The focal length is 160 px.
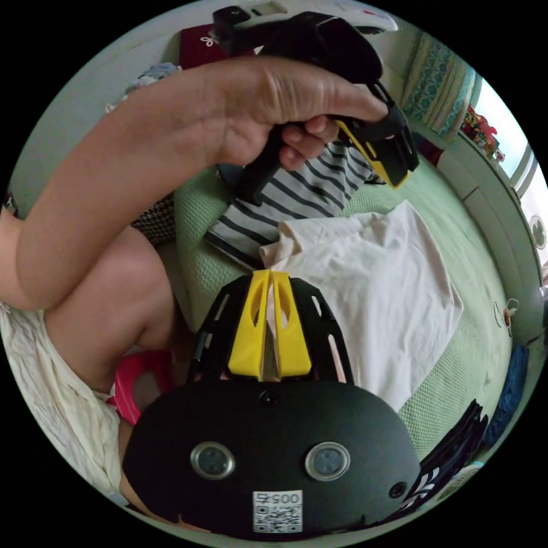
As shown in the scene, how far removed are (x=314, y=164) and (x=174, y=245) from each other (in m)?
0.761

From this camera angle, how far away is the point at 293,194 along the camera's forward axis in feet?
0.788

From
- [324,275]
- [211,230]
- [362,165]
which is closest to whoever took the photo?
[324,275]

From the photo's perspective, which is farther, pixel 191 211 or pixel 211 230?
pixel 191 211

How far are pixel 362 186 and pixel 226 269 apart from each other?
331 mm

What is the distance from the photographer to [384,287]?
0.617 ft

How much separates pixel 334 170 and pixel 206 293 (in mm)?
300

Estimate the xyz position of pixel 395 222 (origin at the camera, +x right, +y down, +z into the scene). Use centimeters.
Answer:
(22.0, -10.1, 23.4)

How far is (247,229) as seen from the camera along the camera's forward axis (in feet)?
0.721

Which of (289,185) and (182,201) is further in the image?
(182,201)

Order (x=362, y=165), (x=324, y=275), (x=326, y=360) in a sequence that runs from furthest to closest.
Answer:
(x=362, y=165)
(x=324, y=275)
(x=326, y=360)

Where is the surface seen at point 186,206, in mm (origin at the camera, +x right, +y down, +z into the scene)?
(-176, -141, 269)

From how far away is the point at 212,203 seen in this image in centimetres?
25.5

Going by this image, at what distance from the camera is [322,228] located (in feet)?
0.649

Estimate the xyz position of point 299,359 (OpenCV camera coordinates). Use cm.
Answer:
(1.1, 3.5, 6.3)

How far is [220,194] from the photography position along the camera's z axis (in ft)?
0.858

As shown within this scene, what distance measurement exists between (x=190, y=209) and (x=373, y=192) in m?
0.386

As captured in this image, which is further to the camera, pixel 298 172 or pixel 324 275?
pixel 298 172

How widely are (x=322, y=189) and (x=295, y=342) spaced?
0.258 meters

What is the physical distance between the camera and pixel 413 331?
0.560 feet

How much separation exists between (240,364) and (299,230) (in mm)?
172

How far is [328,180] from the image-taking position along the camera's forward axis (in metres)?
0.241

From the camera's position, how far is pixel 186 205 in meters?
0.270
